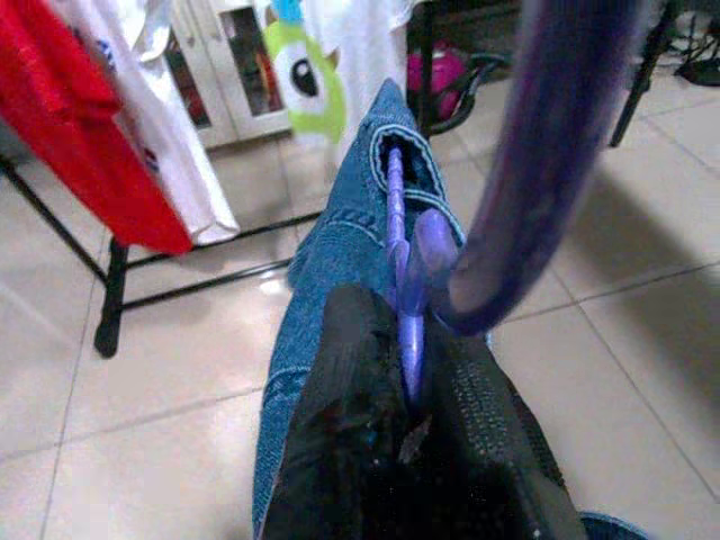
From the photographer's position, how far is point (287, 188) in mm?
1243

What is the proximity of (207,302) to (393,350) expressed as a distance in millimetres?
1017

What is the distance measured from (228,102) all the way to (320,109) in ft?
1.47

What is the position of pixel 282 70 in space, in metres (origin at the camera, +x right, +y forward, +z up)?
(-0.151, 0.883, 0.377)

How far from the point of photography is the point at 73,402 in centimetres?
90.0

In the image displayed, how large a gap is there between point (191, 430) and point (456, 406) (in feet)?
2.96

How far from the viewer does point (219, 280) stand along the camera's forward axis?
105.0cm

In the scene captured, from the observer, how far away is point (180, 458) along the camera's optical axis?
0.82 m

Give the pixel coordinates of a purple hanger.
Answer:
[402,271]

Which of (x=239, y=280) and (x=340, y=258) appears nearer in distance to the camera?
(x=340, y=258)

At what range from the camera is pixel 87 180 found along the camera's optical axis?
830 mm

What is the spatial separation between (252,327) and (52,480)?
444 millimetres

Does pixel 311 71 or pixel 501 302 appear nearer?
pixel 501 302

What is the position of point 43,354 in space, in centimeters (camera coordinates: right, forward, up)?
(-68.7, 97.4, -20.0)

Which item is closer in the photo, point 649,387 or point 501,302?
point 501,302

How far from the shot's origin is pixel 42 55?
587mm

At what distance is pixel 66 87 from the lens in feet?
2.03

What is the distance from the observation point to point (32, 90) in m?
0.68
